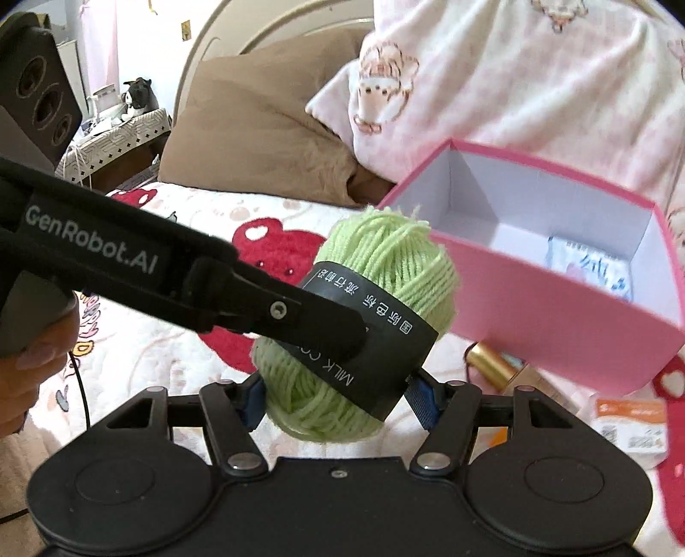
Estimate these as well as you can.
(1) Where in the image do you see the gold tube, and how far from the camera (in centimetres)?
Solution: x=492, y=360, 24 centimetres
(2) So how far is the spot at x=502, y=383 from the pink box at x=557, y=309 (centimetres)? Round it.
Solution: Around 8 centimetres, point to point.
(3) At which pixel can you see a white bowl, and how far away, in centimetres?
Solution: I don't see any white bowl in this image.
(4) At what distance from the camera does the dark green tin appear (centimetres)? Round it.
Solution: I can't see the dark green tin here.
